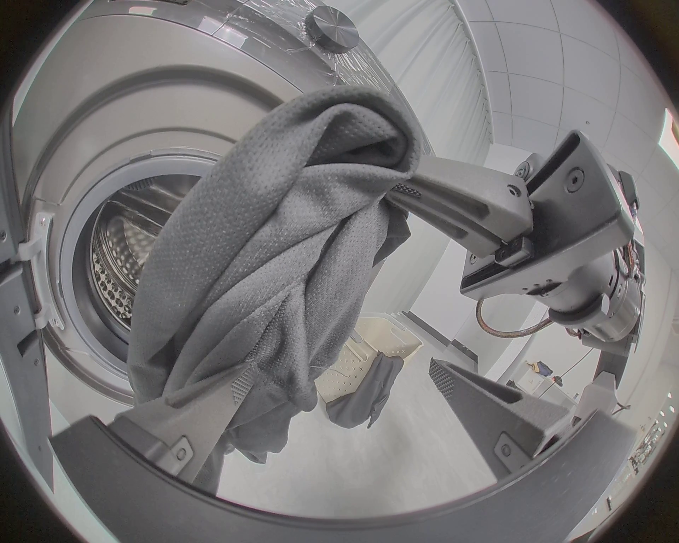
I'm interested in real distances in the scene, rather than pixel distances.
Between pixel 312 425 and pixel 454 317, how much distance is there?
87.70 inches

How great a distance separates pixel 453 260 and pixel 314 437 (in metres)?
2.427

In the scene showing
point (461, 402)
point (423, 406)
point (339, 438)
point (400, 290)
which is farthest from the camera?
point (400, 290)

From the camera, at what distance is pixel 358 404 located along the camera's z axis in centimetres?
51.0

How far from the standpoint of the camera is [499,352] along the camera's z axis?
129.6cm

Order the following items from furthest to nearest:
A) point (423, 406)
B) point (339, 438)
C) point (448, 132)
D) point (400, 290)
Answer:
point (400, 290) → point (448, 132) → point (423, 406) → point (339, 438)

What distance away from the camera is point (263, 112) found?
0.425 ft

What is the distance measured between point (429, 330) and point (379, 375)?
2.105 meters

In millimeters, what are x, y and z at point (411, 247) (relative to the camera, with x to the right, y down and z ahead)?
(678, -215, 1653)

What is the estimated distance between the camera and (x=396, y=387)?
3.081 ft

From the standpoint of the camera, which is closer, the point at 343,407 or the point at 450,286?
the point at 343,407

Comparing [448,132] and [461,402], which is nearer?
[461,402]

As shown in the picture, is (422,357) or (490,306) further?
(490,306)

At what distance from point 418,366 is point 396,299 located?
2.751 ft

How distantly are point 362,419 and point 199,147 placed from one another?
2.507 ft

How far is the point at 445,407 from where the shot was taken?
35.20 inches

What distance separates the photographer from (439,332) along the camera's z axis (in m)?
2.176

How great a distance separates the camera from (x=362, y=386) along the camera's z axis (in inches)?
20.42

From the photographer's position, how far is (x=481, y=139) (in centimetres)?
163.8

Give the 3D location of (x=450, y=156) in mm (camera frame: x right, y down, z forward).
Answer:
(1005, -1044, 1343)

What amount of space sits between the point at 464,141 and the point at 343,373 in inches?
88.13

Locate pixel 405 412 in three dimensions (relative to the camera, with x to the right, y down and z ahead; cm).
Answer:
(33.3, 72.2, 75.9)

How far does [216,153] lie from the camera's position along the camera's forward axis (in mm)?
127
